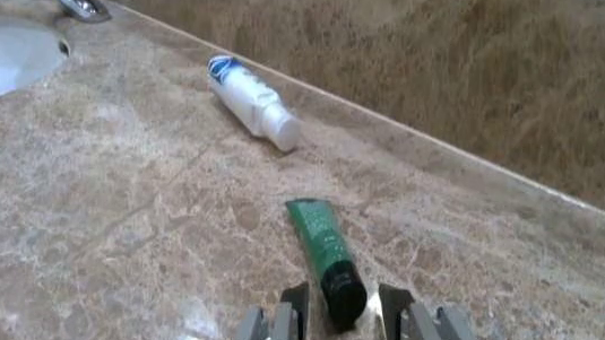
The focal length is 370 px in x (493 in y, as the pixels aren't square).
[request] which of the green tube located at x=325, y=259 and the white-and-blue tube located at x=252, y=102 does the camera see from farther away
Tell me briefly.
[reply] The white-and-blue tube lies farther out.
[request] Tell me the width of the white-and-blue tube located at x=252, y=102 in the real world. Round it. Tell me briefly.
[reply] Looks like 2 inches.
[request] How far does the green tube located at x=325, y=259 extend at its longest? Round it. Tell me briefly.
[reply] 3 inches.
